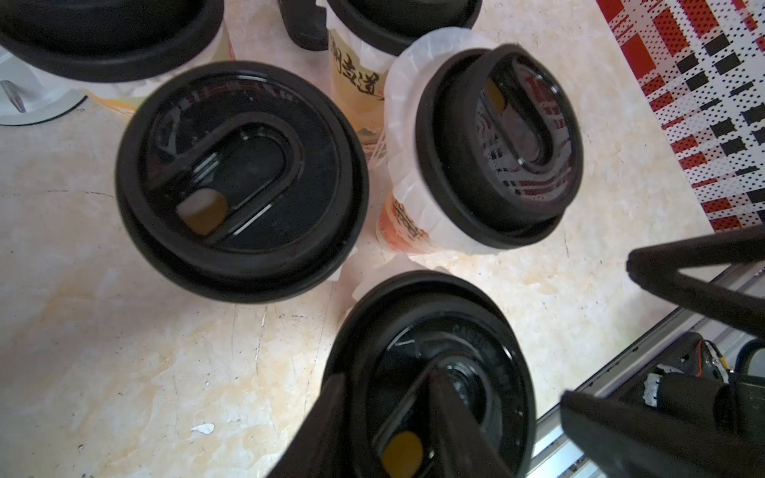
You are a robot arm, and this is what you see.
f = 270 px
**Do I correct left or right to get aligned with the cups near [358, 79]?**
My answer: left.

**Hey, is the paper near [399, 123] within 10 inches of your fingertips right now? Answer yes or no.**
Yes.

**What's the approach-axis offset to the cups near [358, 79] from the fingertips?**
4.8 inches more.

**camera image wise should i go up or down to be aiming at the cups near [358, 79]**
That's a move up.

